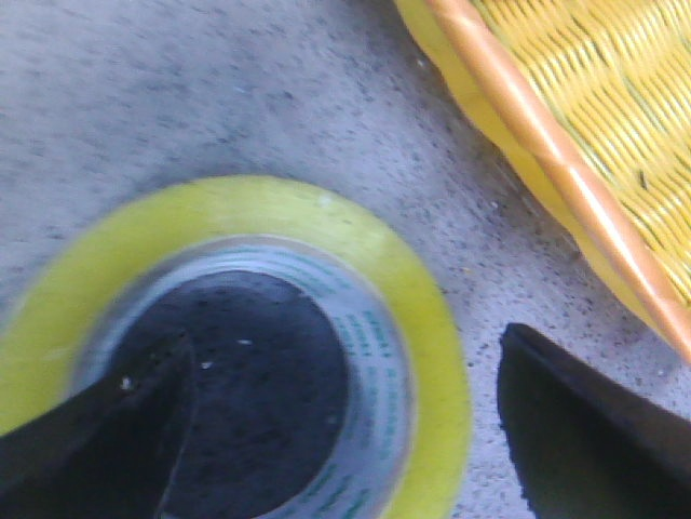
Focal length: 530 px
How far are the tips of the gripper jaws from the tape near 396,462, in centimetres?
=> ~7.2 cm
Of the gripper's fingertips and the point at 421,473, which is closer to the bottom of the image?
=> the point at 421,473
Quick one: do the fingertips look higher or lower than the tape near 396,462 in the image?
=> higher
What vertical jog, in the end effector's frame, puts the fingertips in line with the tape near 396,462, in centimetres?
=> down by 5.8 cm
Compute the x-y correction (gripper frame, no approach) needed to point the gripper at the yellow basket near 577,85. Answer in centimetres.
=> right by 8.5 cm, up by 5.5 cm
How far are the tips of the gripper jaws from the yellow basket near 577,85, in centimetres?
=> ~14.4 cm
